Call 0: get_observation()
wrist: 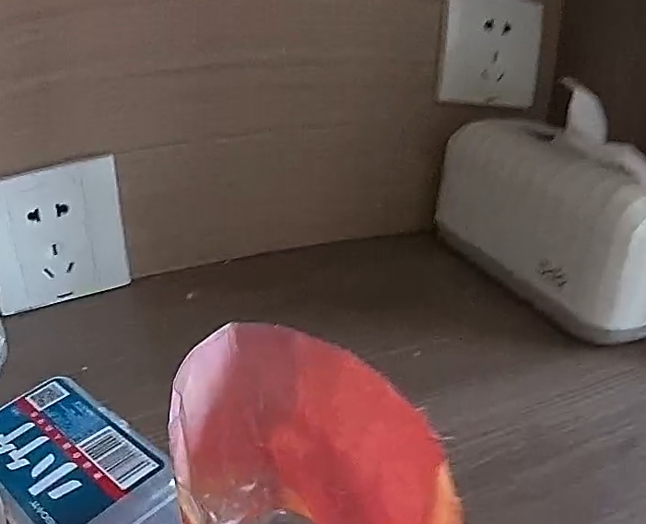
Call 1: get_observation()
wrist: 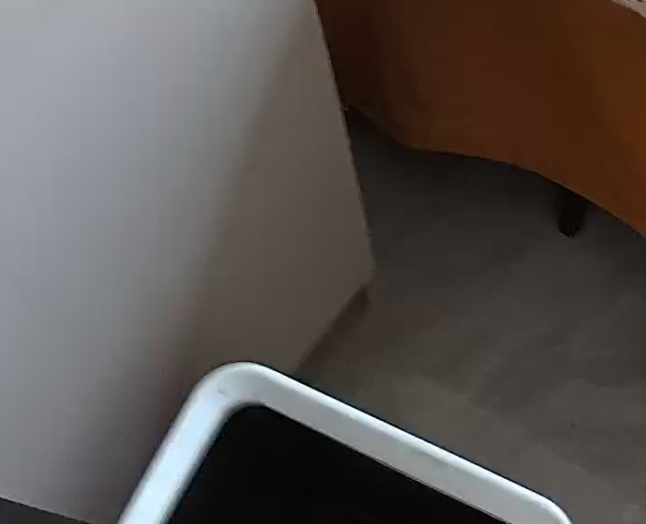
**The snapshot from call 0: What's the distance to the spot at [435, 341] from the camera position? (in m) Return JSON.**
{"result_m": 0.29}

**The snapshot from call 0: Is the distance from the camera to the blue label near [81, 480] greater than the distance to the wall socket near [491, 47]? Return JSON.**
{"result": false}

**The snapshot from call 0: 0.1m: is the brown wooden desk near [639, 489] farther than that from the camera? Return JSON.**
{"result": true}

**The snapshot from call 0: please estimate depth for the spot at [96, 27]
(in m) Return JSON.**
{"result_m": 0.27}

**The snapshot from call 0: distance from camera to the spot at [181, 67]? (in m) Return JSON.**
{"result_m": 0.30}

